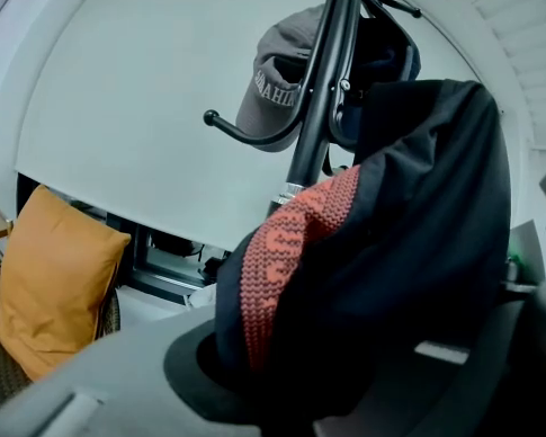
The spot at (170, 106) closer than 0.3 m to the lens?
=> No
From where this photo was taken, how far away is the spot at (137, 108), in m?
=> That's 0.420 m.
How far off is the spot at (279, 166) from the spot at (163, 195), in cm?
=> Best guess: 39.3 cm.
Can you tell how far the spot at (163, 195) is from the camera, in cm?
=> I'd say 49.0 cm.
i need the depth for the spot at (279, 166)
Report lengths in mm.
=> 537 mm, roughly.
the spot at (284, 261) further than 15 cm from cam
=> No
